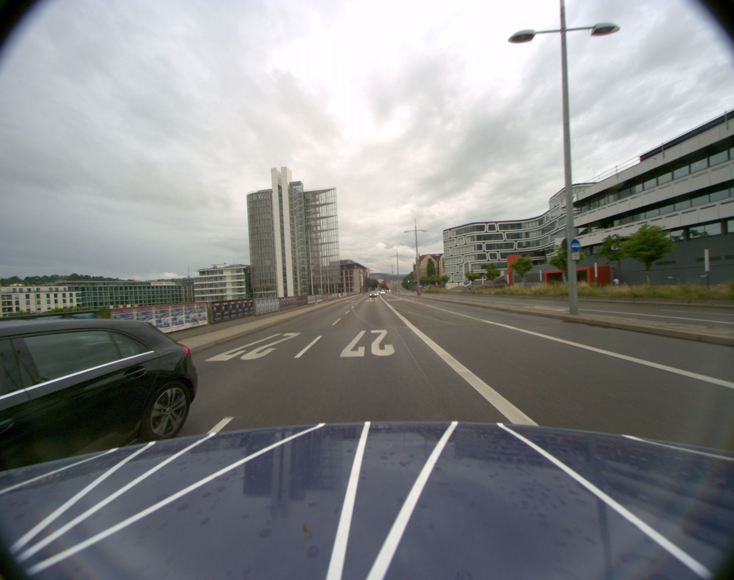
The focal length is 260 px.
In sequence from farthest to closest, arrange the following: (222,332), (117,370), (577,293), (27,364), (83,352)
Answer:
(577,293) → (222,332) → (117,370) → (83,352) → (27,364)

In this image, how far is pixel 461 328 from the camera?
38.3 ft

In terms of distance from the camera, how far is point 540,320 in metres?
12.5

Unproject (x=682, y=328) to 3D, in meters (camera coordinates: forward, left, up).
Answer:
(9.78, -11.91, -1.35)

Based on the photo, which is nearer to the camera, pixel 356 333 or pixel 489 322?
pixel 356 333

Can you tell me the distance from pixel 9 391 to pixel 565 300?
33.5 meters

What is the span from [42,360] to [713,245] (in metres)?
53.0

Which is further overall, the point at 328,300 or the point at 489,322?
the point at 328,300

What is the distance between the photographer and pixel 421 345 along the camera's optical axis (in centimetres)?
843

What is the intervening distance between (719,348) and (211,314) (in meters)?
15.3

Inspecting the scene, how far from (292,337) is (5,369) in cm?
819

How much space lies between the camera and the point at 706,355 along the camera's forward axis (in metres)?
6.16

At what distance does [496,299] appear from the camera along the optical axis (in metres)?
36.8

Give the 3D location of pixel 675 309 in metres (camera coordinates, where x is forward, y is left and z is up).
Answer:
(16.58, -19.74, -1.04)

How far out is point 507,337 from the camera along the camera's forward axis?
926 centimetres

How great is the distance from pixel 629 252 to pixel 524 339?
21214mm

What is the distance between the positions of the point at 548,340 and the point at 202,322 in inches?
484

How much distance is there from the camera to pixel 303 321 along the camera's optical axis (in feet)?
50.0

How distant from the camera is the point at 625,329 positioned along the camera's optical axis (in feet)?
28.8

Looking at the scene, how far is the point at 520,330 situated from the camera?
34.2 ft

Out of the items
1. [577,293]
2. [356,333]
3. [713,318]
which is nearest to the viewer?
[356,333]

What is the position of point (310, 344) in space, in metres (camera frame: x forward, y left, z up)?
(8.46, 1.90, -1.69)

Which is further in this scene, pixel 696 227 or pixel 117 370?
pixel 696 227
